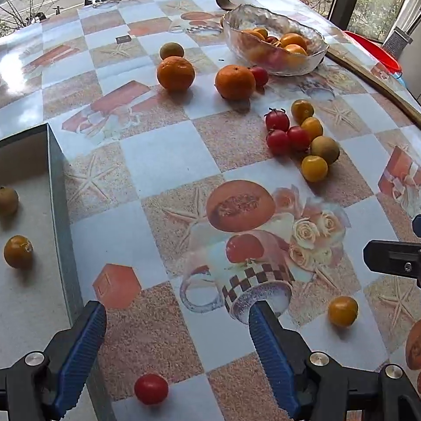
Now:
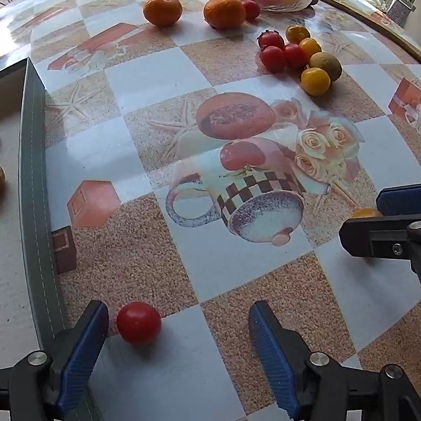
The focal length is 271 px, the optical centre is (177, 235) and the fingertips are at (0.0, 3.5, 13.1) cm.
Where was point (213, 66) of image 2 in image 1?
[223, 147]
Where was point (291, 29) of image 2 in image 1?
[297, 105]
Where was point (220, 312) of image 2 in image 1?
[221, 378]
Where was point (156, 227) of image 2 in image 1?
[172, 312]
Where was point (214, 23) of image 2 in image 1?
[225, 93]
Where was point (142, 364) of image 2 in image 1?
[158, 418]
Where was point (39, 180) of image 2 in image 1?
[68, 263]
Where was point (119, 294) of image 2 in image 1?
[141, 364]
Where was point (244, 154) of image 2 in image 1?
[246, 247]
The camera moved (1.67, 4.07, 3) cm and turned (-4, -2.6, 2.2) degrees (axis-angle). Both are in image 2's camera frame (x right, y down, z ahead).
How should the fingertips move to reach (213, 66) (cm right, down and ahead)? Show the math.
Match in image 1: (223, 147)
Lens distortion: too large to triangulate
Depth ≈ 17.7 cm
Right of the camera ≈ 2.8 cm
Down from the camera ≈ -13.0 cm
From the fingertips = (right, down, depth) − fingertips = (2.8, -13.0, 17.7) − (0.0, 3.5, 13.1) = (2.8, -16.5, 4.6) cm
Is that point where the fingertips would close? no
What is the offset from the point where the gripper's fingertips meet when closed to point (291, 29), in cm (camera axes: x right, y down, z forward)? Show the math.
Match in image 1: (297, 105)
Lens distortion: too large to triangulate
Depth ≈ 17.1 cm
Right of the camera ≈ 10.0 cm
Down from the camera ≈ -18.1 cm
From the fingertips = (right, down, depth) − fingertips = (10.0, -18.1, 17.1) − (0.0, 3.5, 13.1) = (10.0, -21.6, 4.0) cm
Is that point where the fingertips would close? no
